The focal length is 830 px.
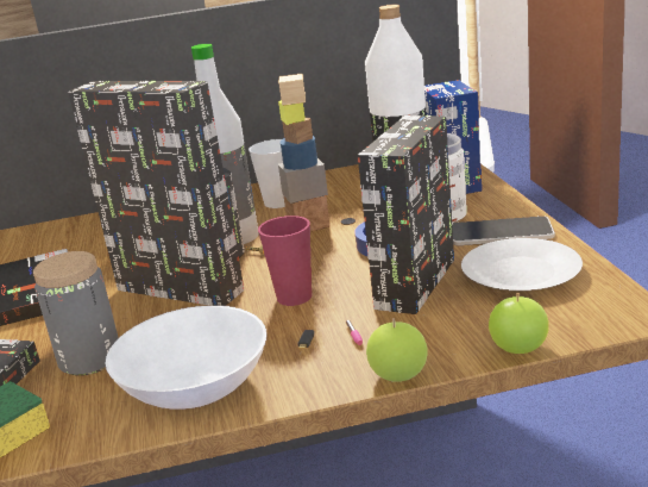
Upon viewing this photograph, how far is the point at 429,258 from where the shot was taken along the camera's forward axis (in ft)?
3.446

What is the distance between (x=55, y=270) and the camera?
37.06 inches

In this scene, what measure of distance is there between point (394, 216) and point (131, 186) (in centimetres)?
35.5

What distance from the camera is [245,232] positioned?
1281mm

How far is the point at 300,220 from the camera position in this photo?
1.082m

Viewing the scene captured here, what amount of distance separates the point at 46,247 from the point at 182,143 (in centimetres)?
47.8

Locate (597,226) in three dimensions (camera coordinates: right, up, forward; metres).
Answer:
(0.860, 0.052, 2.617)

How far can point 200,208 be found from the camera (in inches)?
41.07

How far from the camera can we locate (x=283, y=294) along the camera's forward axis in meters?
1.075

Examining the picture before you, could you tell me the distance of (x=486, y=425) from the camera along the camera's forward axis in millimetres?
1783

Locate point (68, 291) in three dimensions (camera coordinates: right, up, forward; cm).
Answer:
(-28.9, -5.4, 93.2)

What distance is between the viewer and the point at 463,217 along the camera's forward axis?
1.263m

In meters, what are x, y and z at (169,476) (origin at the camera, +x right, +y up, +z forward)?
(-0.328, -0.494, 1.746)

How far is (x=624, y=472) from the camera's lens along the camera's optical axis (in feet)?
5.263

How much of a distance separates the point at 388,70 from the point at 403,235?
0.364 m

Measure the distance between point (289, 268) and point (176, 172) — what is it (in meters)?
0.186

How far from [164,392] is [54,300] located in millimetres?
198

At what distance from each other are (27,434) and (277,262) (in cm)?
35.9
